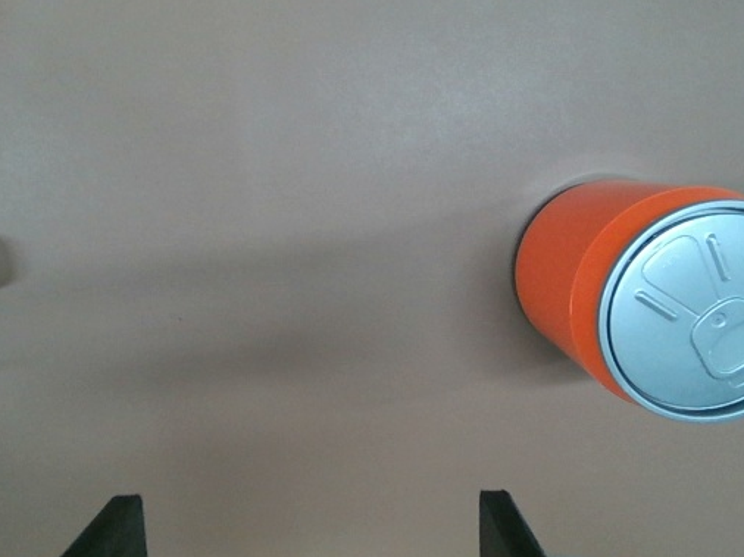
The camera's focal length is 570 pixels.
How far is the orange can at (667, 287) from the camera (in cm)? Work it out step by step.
Actual size ≈ 16.6 cm
Endpoints: (658, 411), (676, 187)
Size in the image = √((676 - 658)² + (411 - 187)²) = 225 px
Depth = focal length · actual size / size in the image = 570 · 16.6 / 225 = 42.1 cm
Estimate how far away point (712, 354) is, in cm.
41.1
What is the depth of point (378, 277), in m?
0.601
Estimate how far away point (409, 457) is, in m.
0.649
